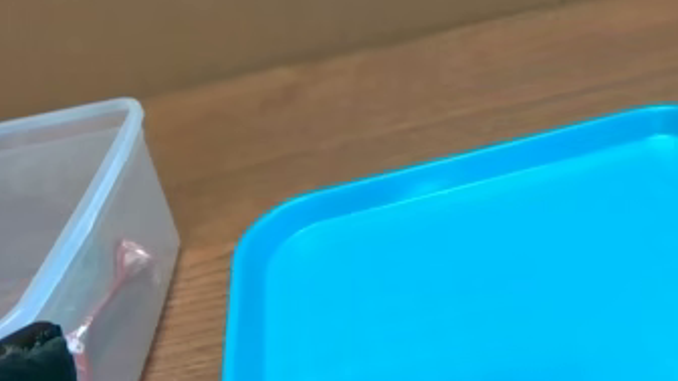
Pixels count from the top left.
The surface at column 35, row 27 has a depth from the camera of 60.9 cm.
Of the surface at column 83, row 307 and the surface at column 160, row 377, the more remote from the camera is the surface at column 160, row 377.
The range from the camera to the surface at column 307, row 49 is 61.9 cm.
The segment joining the surface at column 83, row 307 and the surface at column 307, row 49 has a length of 39.7 cm.
